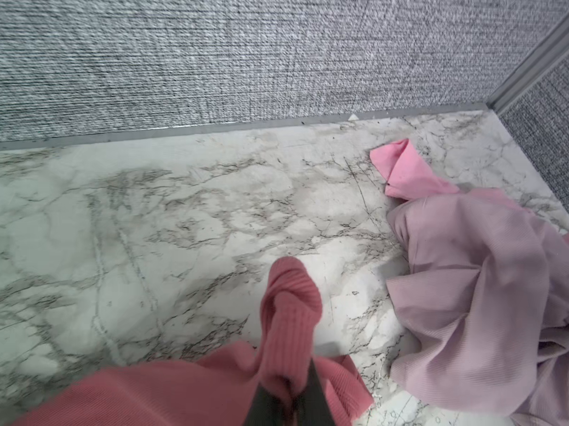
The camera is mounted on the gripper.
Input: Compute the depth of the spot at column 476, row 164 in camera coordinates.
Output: Roughly 17.6 in
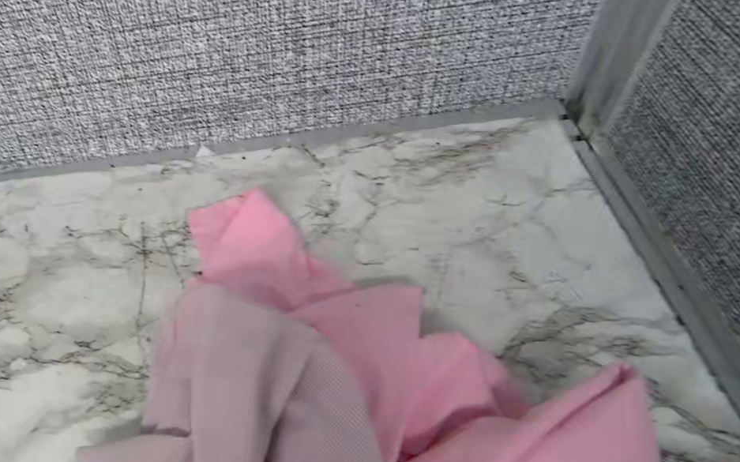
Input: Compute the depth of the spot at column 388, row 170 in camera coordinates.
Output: Roughly 20.0 in
